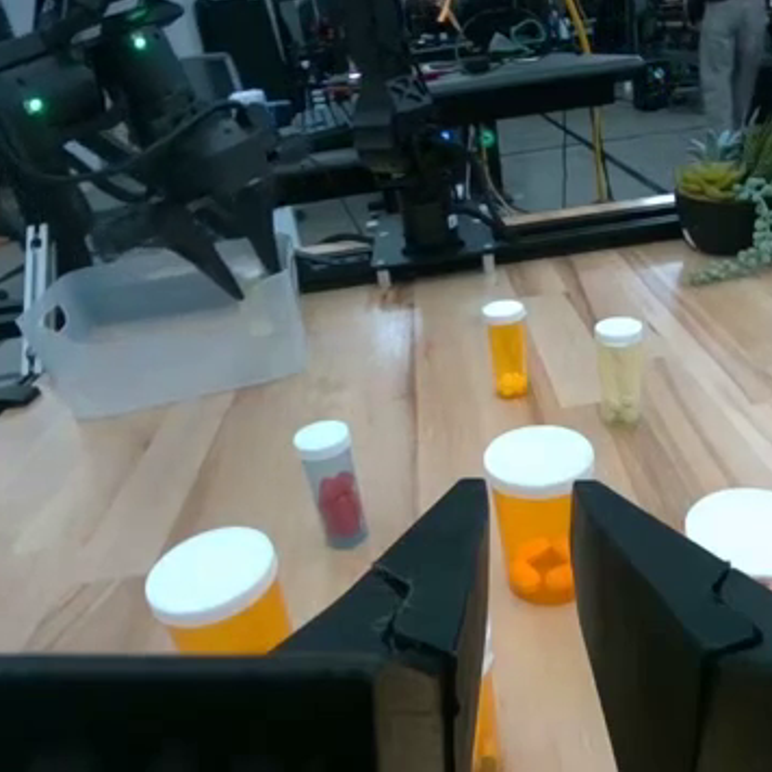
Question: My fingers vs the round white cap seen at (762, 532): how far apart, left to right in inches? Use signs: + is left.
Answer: -3.4

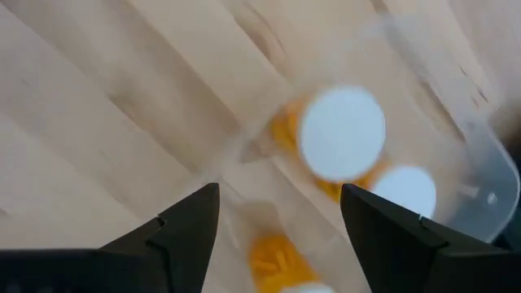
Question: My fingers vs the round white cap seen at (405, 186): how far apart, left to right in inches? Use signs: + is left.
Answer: -2.6

